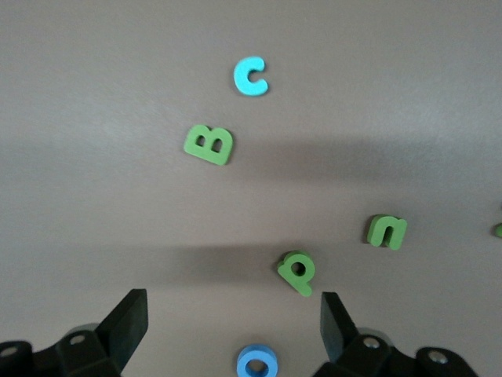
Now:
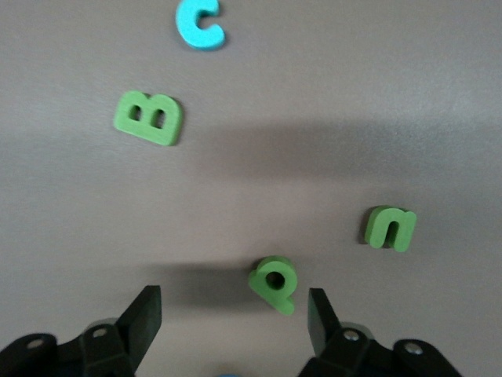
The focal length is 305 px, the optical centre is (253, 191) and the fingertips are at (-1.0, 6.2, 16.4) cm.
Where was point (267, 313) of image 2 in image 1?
[290, 295]
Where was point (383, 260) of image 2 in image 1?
[381, 256]
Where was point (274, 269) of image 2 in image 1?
[297, 260]
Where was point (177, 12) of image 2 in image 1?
[235, 70]
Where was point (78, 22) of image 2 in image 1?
[160, 73]
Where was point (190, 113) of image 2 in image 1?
[240, 141]
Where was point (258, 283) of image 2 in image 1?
[285, 270]
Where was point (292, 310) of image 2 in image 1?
[311, 293]
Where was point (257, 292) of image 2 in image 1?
[284, 277]
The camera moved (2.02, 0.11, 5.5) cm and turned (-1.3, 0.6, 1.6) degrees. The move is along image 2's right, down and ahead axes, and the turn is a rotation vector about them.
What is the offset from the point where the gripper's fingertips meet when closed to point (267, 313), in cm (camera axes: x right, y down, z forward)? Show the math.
In image 1: (290, 295)
Lens distortion: small
Corrected for the turn = (290, 295) rotated by (1.3, -0.6, -1.6) degrees = (289, 286)
Parallax in y = 286 - 313 = -27 px
Pixels from centre = 286 - 191 = 95 px
Depth = (focal length * move down - pixels from centre * move ahead) / parallax = (305 * 0.11 - 95 * 5.5) / (-27) = (33.55 - 522.5) / (-27) = -488.95 / (-27) = 18.1 cm
Right of the camera = (x - centre x) * depth / focal length = (267 - 253) * 18.1 / 305 = 0.8 cm
Down from the camera = (y - centre y) * depth / focal length = (313 - 191) * 18.1 / 305 = 7.2 cm
Offset = (right, down, depth) - fingertips = (0.8, 7.2, 18.1) - (-1.0, 6.2, 16.4) = (1.8, 1.0, 1.7) cm
If I closed now, would that point be between the fingertips? no
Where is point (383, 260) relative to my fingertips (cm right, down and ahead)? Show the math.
In image 1: (381, 256)
Lens distortion: small
Corrected for the turn = (381, 256) rotated by (1.3, -0.6, -1.6) degrees = (378, 245)
Parallax in y = 245 - 260 = -15 px
Pixels from centre = 245 - 191 = 54 px
Depth = (focal length * move down - pixels from centre * move ahead) / parallax = (305 * 0.11 - 54 * 5.5) / (-15) = (33.55 - 297) / (-15) = -263.45 / (-15) = 17.6 cm
Right of the camera = (x - centre x) * depth / focal length = (383 - 253) * 17.6 / 305 = 7.5 cm
Down from the camera = (y - centre y) * depth / focal length = (260 - 191) * 17.6 / 305 = 4.0 cm
Offset = (right, down, depth) - fingertips = (7.5, 4.0, 17.6) - (-1.0, 6.2, 16.4) = (8.5, -2.2, 1.2) cm
If I closed now, would that point be between the fingertips? no
